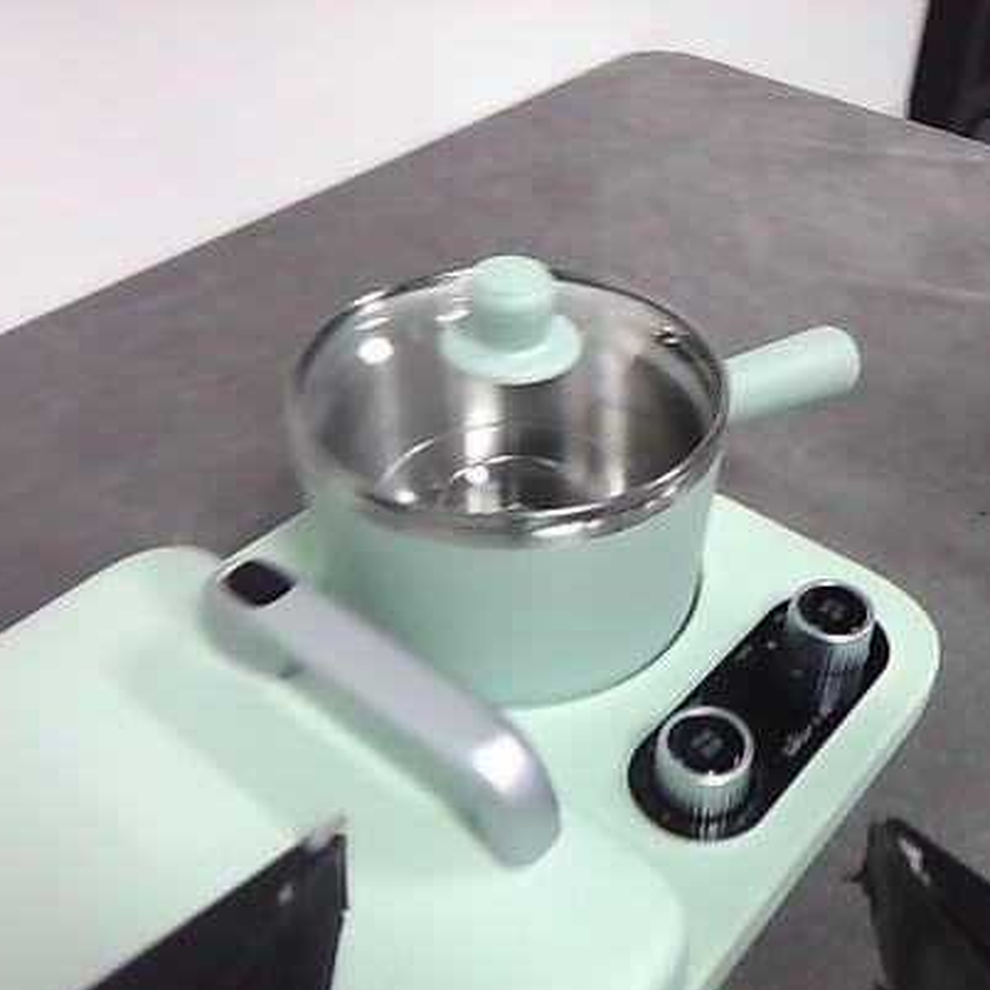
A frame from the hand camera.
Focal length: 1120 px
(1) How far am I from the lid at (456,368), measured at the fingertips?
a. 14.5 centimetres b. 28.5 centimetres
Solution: b
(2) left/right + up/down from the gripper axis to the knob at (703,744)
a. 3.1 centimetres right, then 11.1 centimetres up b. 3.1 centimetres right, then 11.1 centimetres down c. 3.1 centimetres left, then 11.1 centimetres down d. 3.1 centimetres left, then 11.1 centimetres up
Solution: b
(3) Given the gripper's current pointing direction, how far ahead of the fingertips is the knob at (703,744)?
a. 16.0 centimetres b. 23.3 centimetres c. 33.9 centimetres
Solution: b
